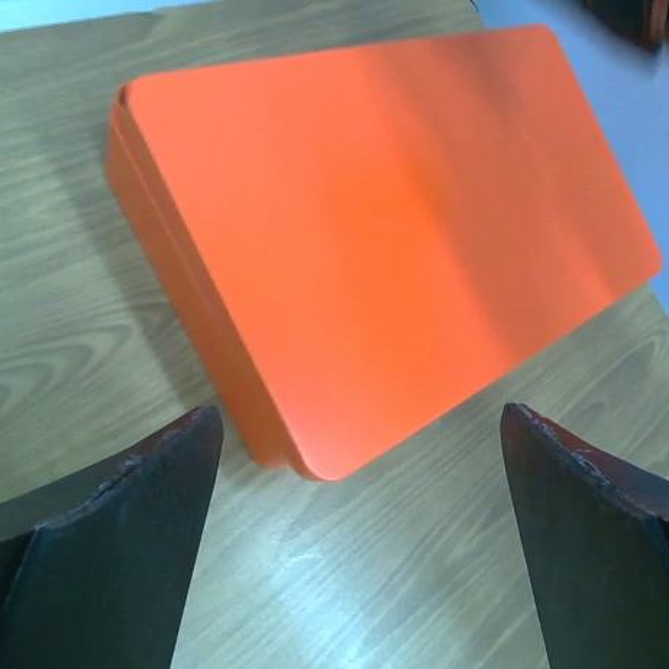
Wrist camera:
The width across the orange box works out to 198 mm.
